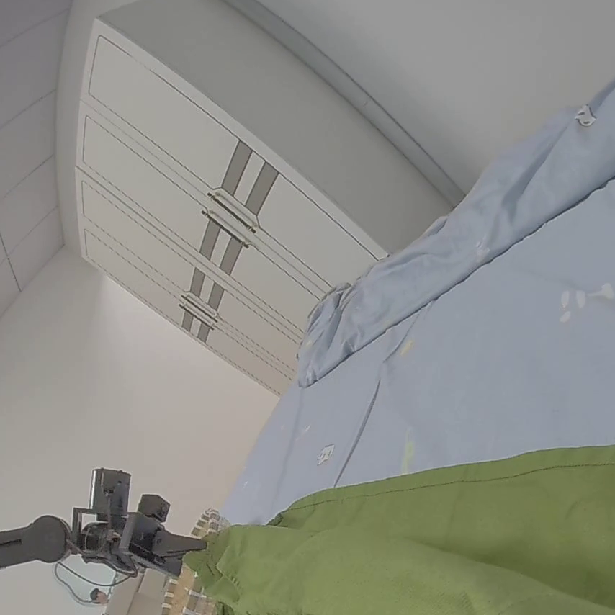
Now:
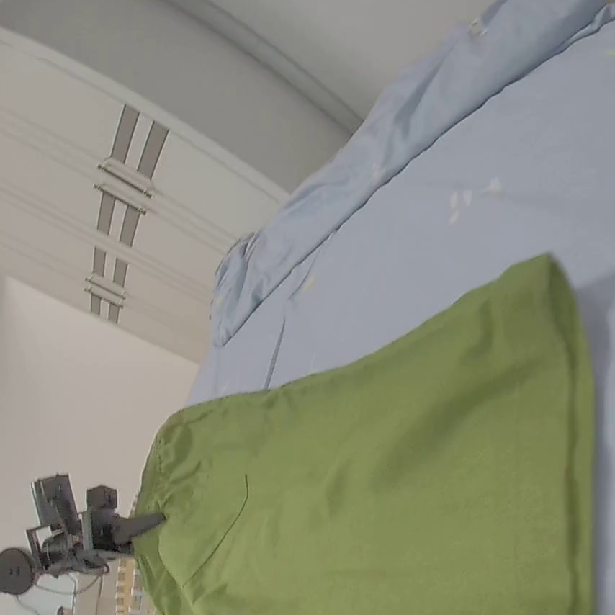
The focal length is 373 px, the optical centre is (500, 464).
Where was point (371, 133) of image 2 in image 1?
[477, 210]
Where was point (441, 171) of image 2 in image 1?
[547, 263]
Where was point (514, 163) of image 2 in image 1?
out of view
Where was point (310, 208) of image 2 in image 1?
[411, 274]
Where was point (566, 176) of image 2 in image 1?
out of view
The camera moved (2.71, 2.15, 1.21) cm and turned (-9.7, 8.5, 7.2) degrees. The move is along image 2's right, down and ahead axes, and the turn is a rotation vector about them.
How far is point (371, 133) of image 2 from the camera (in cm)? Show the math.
Same point in image 1: (477, 210)
Lens distortion: too large to triangulate
Depth ≈ 40.4 cm
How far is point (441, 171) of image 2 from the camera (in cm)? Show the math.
Same point in image 1: (547, 263)
Lens distortion: too large to triangulate
Depth ≈ 31.0 cm
